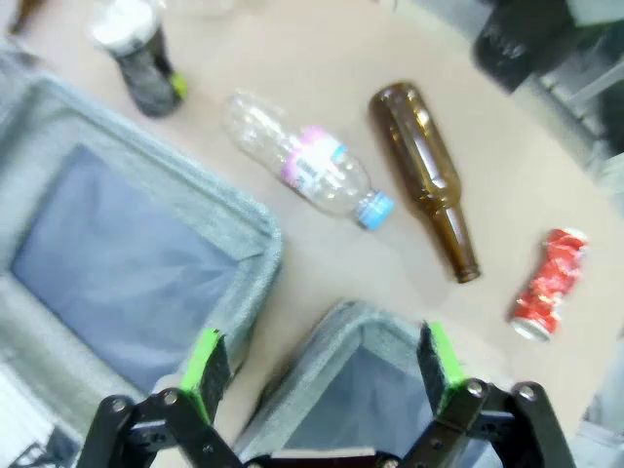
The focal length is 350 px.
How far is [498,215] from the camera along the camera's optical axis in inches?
13.73

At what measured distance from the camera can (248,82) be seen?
0.337 metres

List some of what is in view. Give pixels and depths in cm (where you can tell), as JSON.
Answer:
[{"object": "brown bottle", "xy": [430, 175], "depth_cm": 29.8}, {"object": "black can", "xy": [141, 58], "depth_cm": 22.9}, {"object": "red can", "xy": [546, 285], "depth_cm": 31.6}, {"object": "Can basket", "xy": [341, 323], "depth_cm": 24.9}, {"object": "small clear bottle", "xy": [312, 165]}]

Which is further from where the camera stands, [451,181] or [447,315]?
[447,315]

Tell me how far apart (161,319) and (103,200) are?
5.09 inches

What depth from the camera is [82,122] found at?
29.0 cm

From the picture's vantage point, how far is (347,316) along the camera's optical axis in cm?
25.0

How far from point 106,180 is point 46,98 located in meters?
0.107

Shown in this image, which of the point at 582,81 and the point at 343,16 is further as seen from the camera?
the point at 582,81

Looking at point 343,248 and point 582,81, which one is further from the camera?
point 582,81

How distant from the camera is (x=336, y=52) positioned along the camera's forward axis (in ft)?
1.152

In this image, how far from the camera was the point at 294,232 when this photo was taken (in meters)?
0.327

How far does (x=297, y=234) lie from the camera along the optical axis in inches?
12.88

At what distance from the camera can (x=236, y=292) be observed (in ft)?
0.972

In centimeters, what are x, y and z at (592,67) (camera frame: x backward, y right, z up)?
(-104.6, 121.7, 75.5)

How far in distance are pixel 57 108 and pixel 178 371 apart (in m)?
0.278

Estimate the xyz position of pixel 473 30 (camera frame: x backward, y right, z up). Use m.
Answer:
(-1.014, 0.575, 0.753)

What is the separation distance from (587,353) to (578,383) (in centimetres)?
4.1
